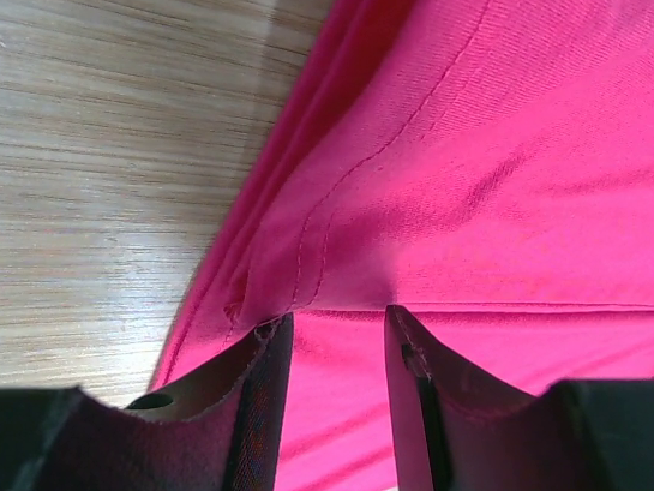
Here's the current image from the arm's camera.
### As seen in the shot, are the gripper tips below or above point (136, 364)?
The gripper tips appear above point (136, 364) in the shot.

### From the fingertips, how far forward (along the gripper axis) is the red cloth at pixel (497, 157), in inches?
I'd say 0.8 in.

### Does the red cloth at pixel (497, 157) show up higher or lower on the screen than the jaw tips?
The red cloth at pixel (497, 157) is higher in the image.

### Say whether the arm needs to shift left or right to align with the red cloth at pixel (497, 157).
Pretty sure it's right.

